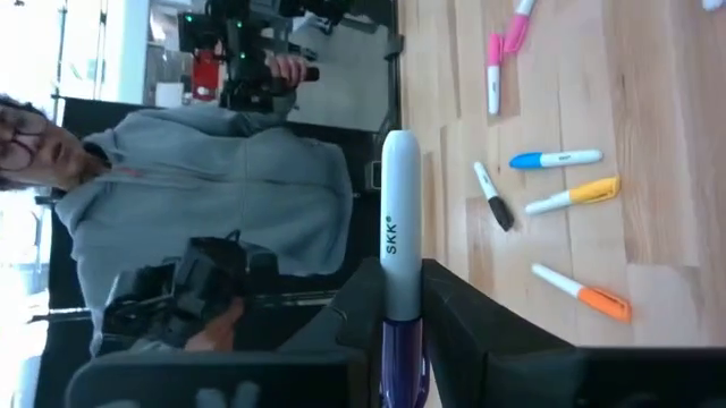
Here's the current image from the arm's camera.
hey which is further back, the surface at <239, 58> or the purple-capped white marker at <399, 249>
The surface at <239, 58>
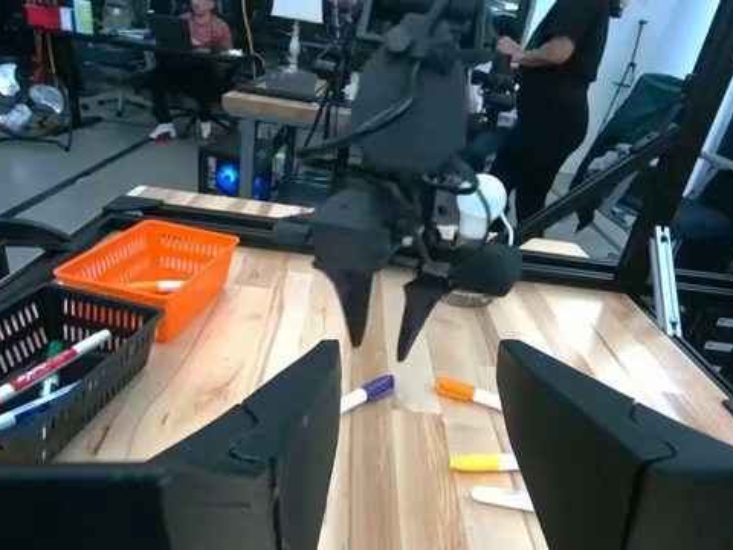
hey which is further back, the surface at <130, 286> or the surface at <83, 295>
The surface at <130, 286>
